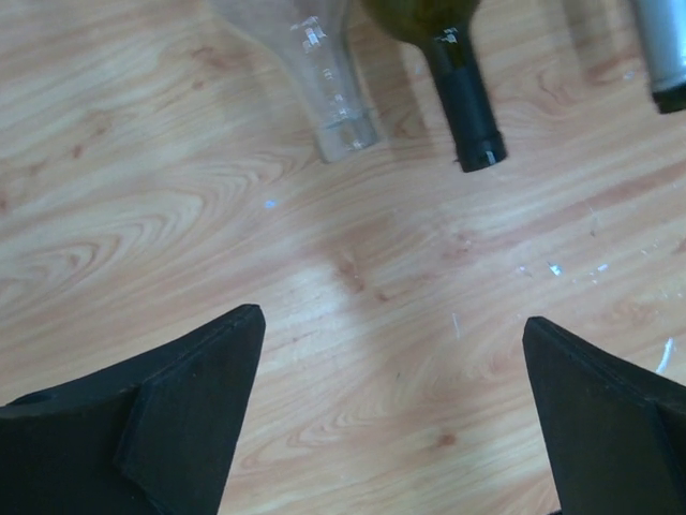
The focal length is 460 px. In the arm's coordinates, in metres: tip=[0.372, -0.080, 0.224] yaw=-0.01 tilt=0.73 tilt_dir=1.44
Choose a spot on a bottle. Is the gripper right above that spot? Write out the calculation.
Bottle: at (428, 24)
Where the gripper would land: (364, 246)
Error right in the picture ≈ 0.028 m
Error up in the picture ≈ 0.129 m
Picture right, in the arm's axes = (cos(yaw), sin(yaw)) = (cos(-0.01), sin(-0.01)) = (1.000, -0.010)
Picture up, in the arm's axes = (-sin(yaw), cos(yaw)) = (0.010, 1.000)
Move = error right · picture right + error up · picture up = 0.028 · (1.000, -0.010) + 0.129 · (0.010, 1.000) = (0.029, 0.129) m
New position = tip + move = (0.372, -0.080) + (0.029, 0.129) = (0.401, 0.049) m
Distance to move = √(0.029² + 0.129²) = 0.132 m
Lined up (within 0.02 m)? 0.132 ≥ 0.02, so no
